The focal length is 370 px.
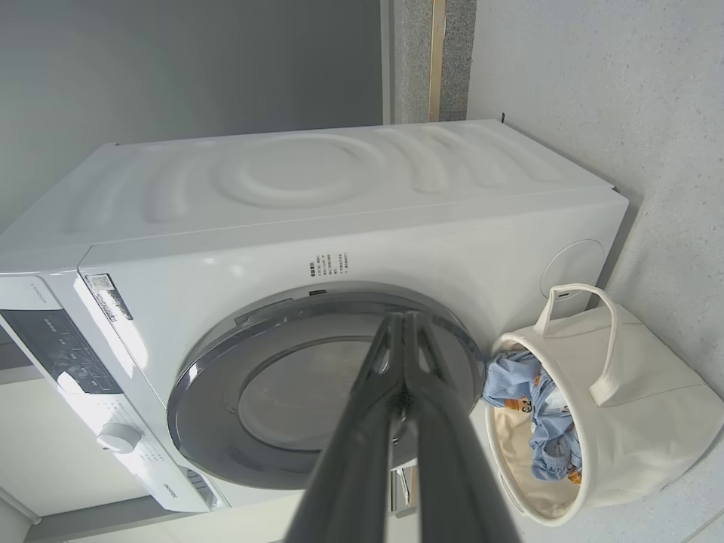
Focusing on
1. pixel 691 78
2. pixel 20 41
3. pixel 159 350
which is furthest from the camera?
pixel 20 41

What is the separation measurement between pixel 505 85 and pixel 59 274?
64.4 centimetres

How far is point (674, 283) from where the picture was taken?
1.105ft

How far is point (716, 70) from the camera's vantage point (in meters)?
0.268

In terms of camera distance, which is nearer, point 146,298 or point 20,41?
point 146,298

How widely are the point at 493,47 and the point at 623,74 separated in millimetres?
310

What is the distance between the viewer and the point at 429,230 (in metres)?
0.374

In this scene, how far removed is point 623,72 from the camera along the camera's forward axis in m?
0.368

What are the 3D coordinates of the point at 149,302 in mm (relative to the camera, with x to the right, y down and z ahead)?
(-197, 29, 368)

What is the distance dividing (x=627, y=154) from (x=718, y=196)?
0.112m

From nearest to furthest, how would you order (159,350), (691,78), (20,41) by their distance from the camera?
(691,78)
(159,350)
(20,41)

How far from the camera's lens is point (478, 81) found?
0.688 meters

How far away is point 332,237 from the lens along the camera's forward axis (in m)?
0.361

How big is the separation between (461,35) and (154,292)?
2.083 feet

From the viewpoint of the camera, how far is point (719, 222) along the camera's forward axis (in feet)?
0.935

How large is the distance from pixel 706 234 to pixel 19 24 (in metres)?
1.042

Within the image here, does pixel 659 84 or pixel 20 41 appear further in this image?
pixel 20 41

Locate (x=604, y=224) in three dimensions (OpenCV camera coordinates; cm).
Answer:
(26.7, -5.2, 38.2)

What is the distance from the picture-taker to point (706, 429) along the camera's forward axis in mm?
297

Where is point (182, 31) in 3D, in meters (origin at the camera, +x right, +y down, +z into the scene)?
(-0.331, -0.443, 0.707)

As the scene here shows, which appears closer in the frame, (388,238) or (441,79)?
(388,238)

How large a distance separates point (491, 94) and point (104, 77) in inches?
27.97

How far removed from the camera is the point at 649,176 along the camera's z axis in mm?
349
